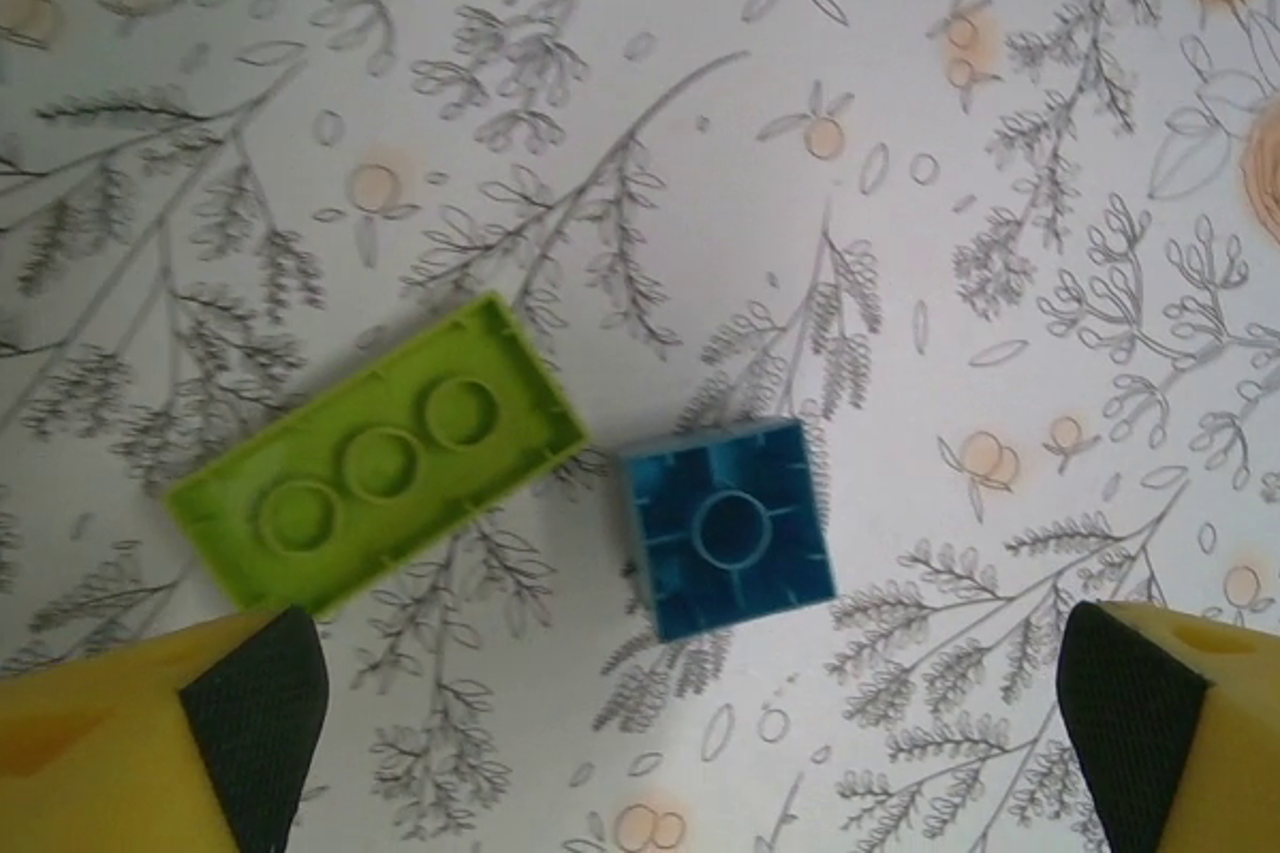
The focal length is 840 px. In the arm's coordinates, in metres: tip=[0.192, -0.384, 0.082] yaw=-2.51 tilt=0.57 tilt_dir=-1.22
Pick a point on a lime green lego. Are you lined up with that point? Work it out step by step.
Lime green lego: pixel (398, 456)
Going straight down, the gripper lands at: (636, 568)
Offset right in the image: about -0.041 m
Offset up in the image: about 0.020 m
Image right, in the arm's axes = (cos(yaw), sin(yaw)) = (cos(-2.51), sin(-2.51)) = (-0.807, -0.590)
Image up, in the arm's axes = (-sin(yaw), cos(yaw)) = (0.590, -0.807)
Move = offset right * image right + offset up * image up = -0.041 * (-0.807, -0.590) + 0.020 * (0.590, -0.807) = (0.045, 0.008) m
New position = tip + move = (0.192, -0.384) + (0.045, 0.008) = (0.237, -0.376) m
Length of the move = sqrt(0.045^2 + 0.008^2) = 0.046 m
Lined up (within 0.02 m)? 0.046 >= 0.02, so no
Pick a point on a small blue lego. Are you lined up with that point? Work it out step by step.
Small blue lego: pixel (721, 501)
Going straight down, the gripper lands at: (636, 568)
Offset right in the image: about 0.015 m
Offset up in the image: about 0.011 m
Image right, in the arm's axes = (cos(yaw), sin(yaw)) = (cos(-2.51), sin(-2.51)) = (-0.807, -0.590)
Image up, in the arm's axes = (-sin(yaw), cos(yaw)) = (0.590, -0.807)
Move = offset right * image right + offset up * image up = 0.015 * (-0.807, -0.590) + 0.011 * (0.590, -0.807) = (-0.006, -0.018) m
New position = tip + move = (0.192, -0.384) + (-0.006, -0.018) = (0.186, -0.402) m
Length of the move = sqrt((-0.006)^2 + (-0.018)^2) = 0.019 m
Lined up (within 0.02 m)? 0.019 < 0.02, so yes
